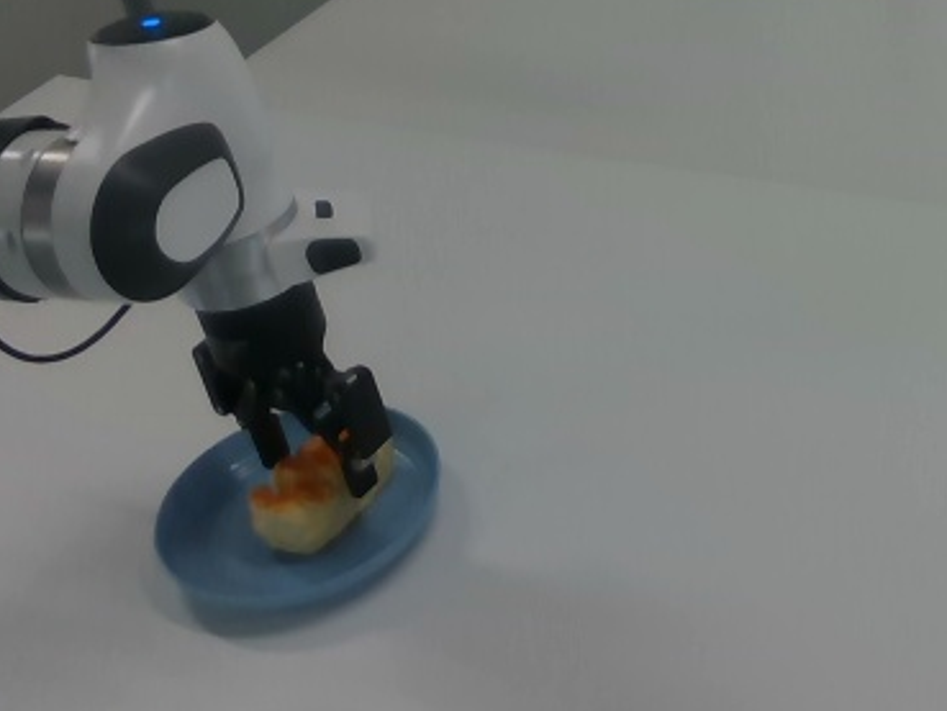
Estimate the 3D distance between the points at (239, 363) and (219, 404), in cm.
10.8
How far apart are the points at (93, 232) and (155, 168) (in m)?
0.047
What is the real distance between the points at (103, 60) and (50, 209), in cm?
9.6
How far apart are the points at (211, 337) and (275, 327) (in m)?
0.044
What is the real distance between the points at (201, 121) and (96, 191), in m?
0.085
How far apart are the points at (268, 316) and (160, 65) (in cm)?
18.2
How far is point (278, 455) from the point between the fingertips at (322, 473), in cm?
4.0
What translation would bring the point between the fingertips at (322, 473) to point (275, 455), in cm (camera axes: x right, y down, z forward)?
-3.6, -1.1, 1.5
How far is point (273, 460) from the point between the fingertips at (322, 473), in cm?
4.1
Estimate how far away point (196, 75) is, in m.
0.885
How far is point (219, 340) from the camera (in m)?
0.985
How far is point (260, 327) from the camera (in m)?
0.976
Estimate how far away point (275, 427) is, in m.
1.099
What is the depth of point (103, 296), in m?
0.851
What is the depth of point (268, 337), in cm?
98.1
